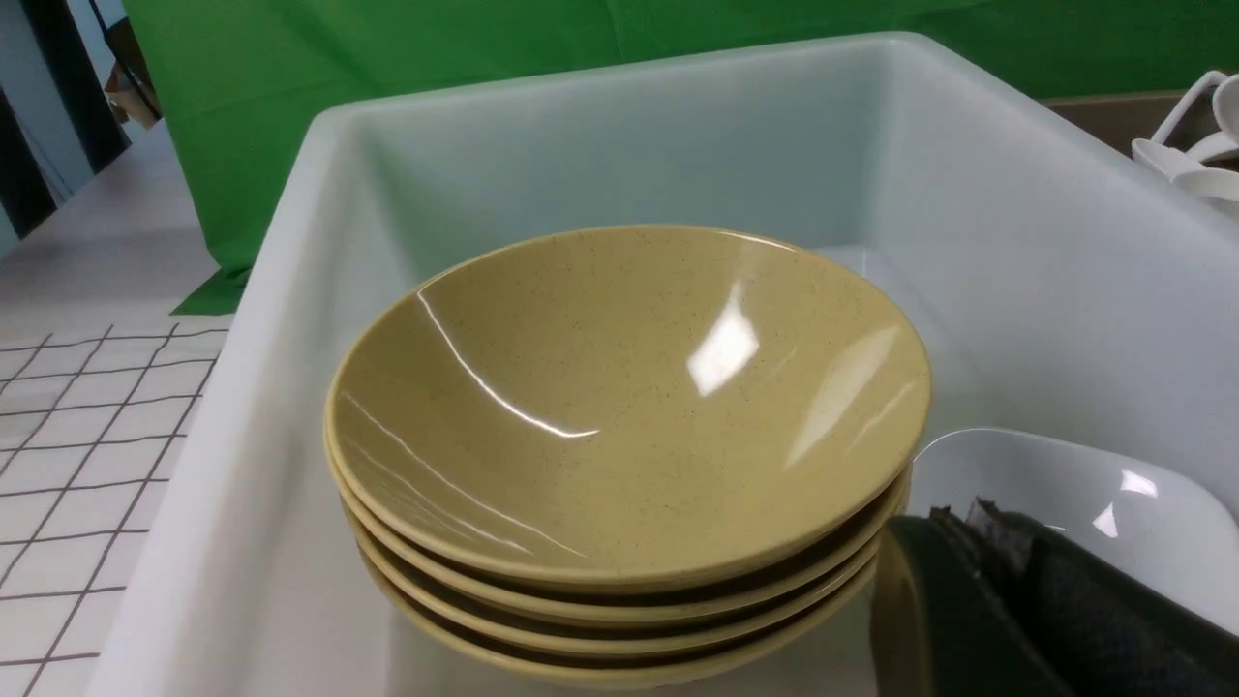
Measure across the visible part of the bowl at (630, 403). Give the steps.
True size ≈ 21.1 cm
Edges: (326, 409), (925, 409)
Size in pixels = 925 − 326 = 599 px
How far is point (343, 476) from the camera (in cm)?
29.4
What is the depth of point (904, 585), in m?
0.100
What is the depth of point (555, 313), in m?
0.418
